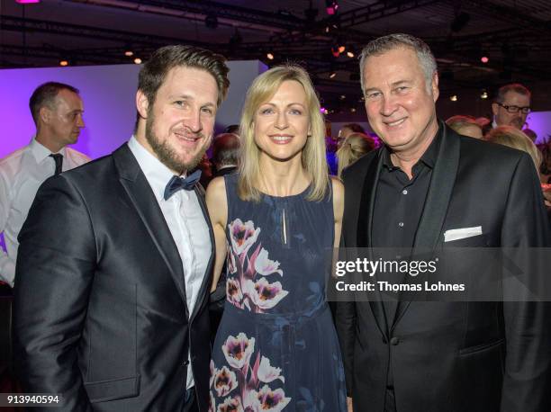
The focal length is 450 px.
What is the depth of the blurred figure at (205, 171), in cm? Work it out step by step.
Endpoints: (205, 153), (205, 189)
Physical size ~ 33.8 cm
Apparent size = 189 - 153 = 36 px
Distance = focal length * physical size / apparent size = 450 * 33.8 / 36 = 422.5 cm
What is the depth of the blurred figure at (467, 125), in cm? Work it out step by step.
Endpoints: (445, 120), (483, 130)
Physical size ~ 30.3 cm
Apparent size = sqrt((483 - 445)**2 + (130 - 120)**2) = 39 px
Distance = focal length * physical size / apparent size = 450 * 30.3 / 39 = 349.6 cm
